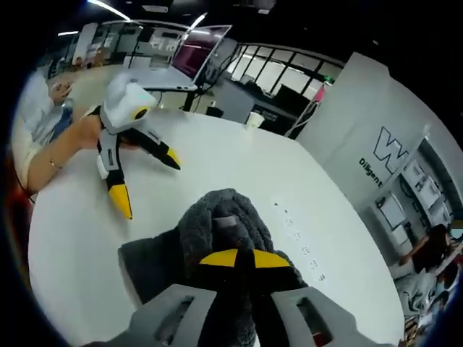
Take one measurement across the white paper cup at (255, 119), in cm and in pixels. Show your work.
True span ≈ 8.2 cm
Endpoints: (252, 130), (258, 113)
Span in pixels = √((258 − 252)² + (130 − 113)²) = 18 px
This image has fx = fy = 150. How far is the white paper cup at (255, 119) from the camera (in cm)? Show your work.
Depth = focal length × true span ÷ span in pixels = 150 × 8.2 ÷ 18 = 68.3 cm
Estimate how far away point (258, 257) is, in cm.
9.4
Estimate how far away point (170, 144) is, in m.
0.378
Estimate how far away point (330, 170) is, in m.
2.242
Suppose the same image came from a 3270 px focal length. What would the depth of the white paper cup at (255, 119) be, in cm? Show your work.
Depth = focal length × true span ÷ span in pixels = 3270 × 8.2 ÷ 18 = 1489.7 cm
